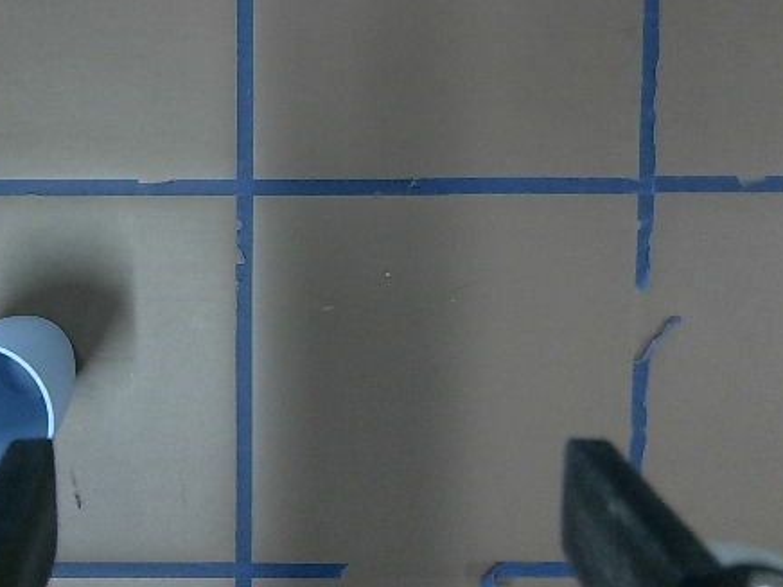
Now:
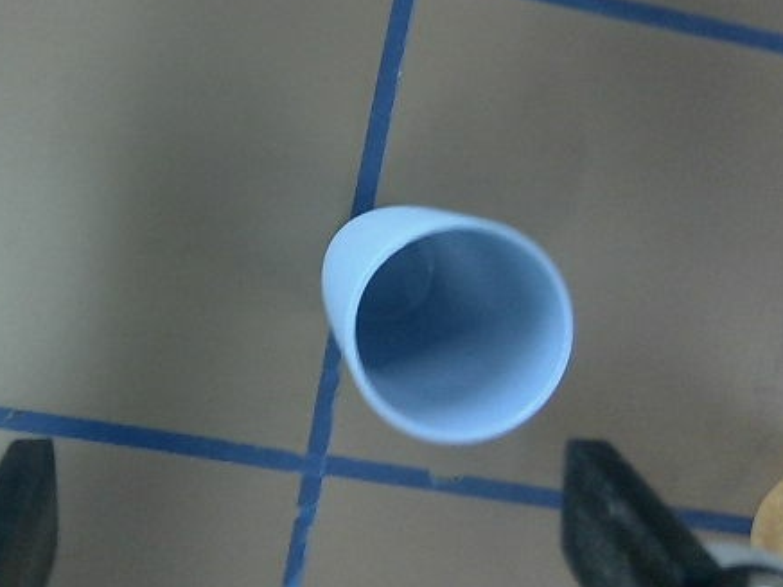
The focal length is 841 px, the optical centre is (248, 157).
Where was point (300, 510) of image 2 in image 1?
[641, 223]
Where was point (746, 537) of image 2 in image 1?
out of view
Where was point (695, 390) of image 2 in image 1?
out of view
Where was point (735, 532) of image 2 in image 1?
out of view
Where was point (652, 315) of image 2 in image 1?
out of view
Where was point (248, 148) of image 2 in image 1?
out of view
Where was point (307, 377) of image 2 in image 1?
[631, 118]
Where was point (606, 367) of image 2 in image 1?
out of view
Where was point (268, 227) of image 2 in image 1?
[582, 7]
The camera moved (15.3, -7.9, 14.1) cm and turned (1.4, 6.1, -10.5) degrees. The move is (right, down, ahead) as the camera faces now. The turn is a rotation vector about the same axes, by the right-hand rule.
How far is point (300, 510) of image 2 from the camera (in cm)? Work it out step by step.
In image 1: (641, 223)
Lens distortion: small
With the camera's turn undone = (641, 223) rotated by (-1.4, -6.1, 10.5) degrees = (519, 300)
Parallax in x = 519 - 300 = 219 px
Pixels from centre = 519 - 248 = 271 px
Depth = (focal length · move right - pixels from centre · move ahead) / parallax = (841 · 15.3 - 271 · 14.1) / 219 = (12867.3 - 3821.1) / 219 = 9046.2 / 219 = 41.3 cm
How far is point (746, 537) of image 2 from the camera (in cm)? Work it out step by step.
In image 1: out of view, so can't triangulate
Depth by eye ≈ 42.7 cm
